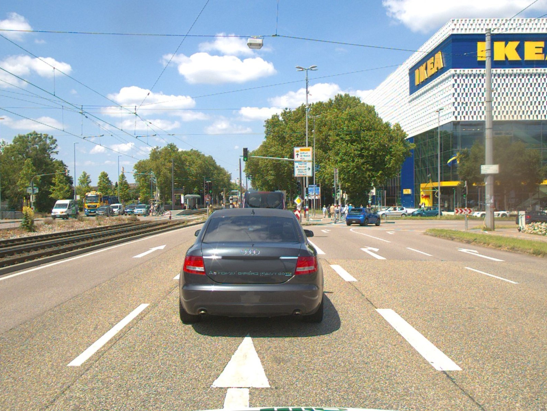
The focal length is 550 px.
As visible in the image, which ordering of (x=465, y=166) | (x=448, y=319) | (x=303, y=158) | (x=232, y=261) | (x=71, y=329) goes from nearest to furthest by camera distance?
(x=232, y=261)
(x=71, y=329)
(x=448, y=319)
(x=303, y=158)
(x=465, y=166)

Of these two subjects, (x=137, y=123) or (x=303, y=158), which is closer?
(x=137, y=123)

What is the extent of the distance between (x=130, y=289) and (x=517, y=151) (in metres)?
79.8

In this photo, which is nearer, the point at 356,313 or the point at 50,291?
the point at 356,313

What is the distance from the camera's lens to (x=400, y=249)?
18.8 meters

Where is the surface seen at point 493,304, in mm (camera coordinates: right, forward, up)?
(3414, 8551, -1455)

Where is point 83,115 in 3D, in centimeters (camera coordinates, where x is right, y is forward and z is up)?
(-1138, 3307, 515)

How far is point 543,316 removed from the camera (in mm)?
7592

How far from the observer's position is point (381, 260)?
50.1 ft

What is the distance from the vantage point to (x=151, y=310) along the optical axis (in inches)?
308

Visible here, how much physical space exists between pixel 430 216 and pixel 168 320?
60.5 m

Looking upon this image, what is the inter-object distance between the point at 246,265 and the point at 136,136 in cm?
2836

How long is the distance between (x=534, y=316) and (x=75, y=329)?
240 inches

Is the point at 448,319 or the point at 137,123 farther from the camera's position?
the point at 137,123

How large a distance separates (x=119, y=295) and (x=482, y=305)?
5.76 meters

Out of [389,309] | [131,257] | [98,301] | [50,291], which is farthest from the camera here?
[131,257]

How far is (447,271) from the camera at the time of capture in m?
12.9

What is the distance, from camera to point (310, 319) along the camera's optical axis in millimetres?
6489

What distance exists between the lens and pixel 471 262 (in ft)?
49.8

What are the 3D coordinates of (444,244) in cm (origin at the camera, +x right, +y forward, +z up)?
(682, 2201, -147)

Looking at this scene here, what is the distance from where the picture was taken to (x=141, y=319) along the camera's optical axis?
724 cm

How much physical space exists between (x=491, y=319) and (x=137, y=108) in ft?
95.2

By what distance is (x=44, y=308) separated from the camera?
8147mm
